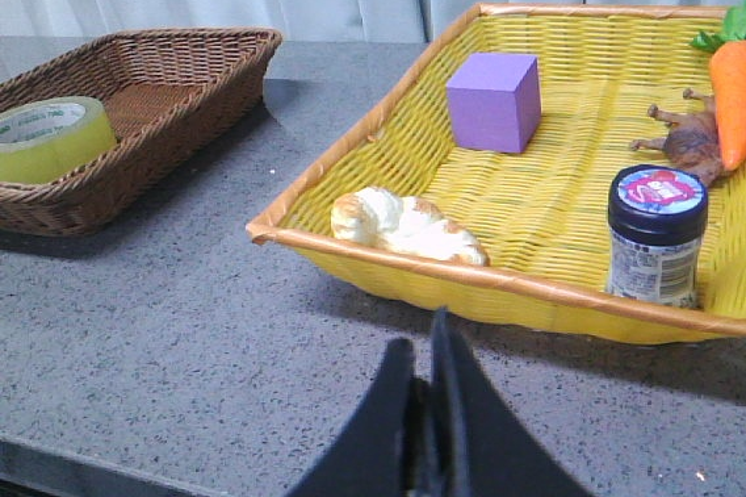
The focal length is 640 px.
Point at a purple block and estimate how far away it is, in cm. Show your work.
Pixel: (495, 101)
Opposite edges: (493, 53), (493, 150)
Span in pixels = 150 - 53 = 97 px
Actual span: about 8.3 cm
Distance = focal length * actual span / span in pixels = 640 * 8.3 / 97 = 54.8 cm
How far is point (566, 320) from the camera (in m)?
0.337
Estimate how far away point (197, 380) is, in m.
0.370
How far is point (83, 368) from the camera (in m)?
0.389
